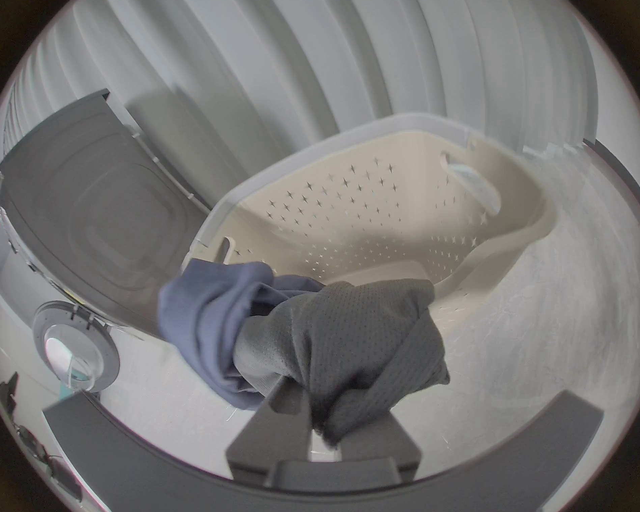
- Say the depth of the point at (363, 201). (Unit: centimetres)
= 31.2
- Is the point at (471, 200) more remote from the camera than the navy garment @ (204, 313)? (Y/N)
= Y
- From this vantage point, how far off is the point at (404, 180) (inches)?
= 10.7
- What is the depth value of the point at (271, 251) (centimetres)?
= 37.2
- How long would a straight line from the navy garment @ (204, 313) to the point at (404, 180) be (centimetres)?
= 33.1
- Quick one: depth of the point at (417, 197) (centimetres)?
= 28.1
